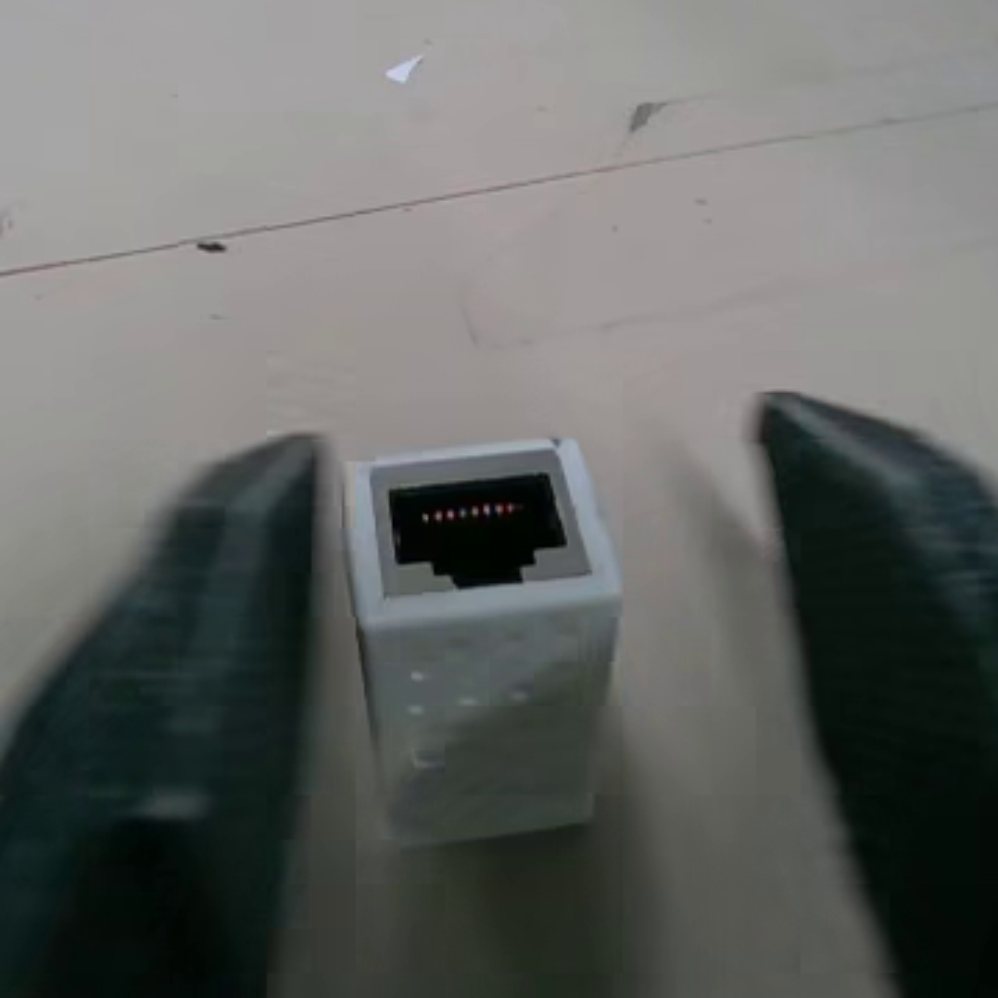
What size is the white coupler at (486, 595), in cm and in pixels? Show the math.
Real size ≈ 3.4 cm
Edges: (467, 448), (518, 831)
Apparent size = sqrt((518 - 467)^2 + (831 - 448)^2) = 386 px
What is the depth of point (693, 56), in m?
0.218
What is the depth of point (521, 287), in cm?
16.2
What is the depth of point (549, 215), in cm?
17.8
